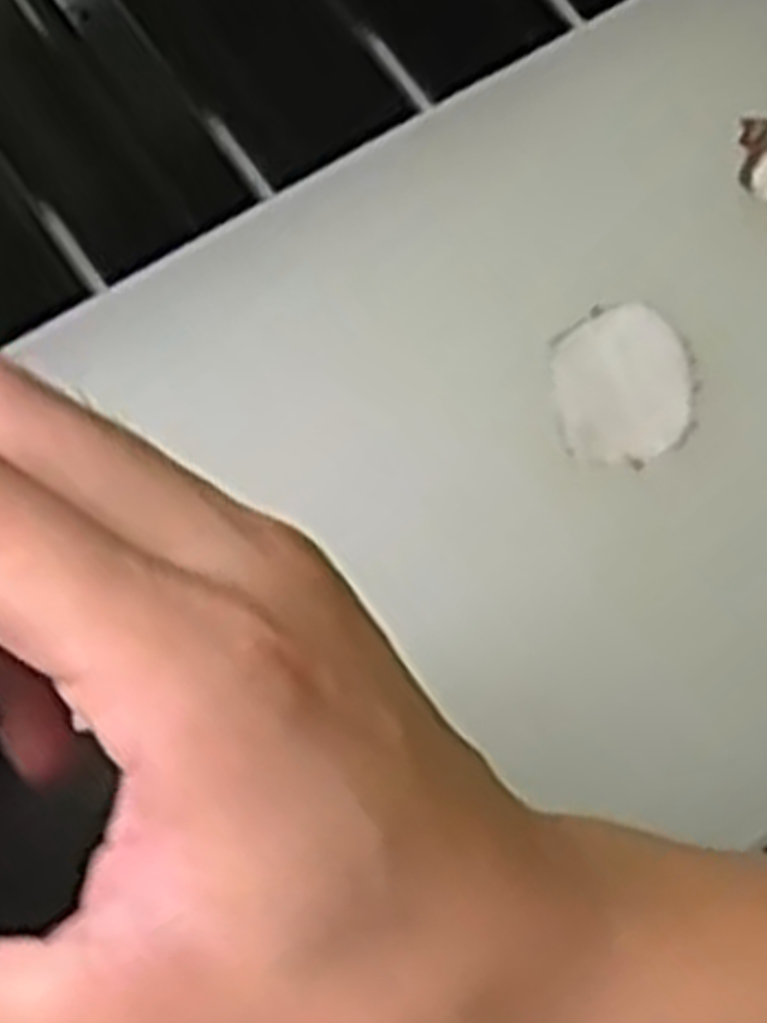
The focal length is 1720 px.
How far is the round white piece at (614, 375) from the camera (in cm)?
48.9
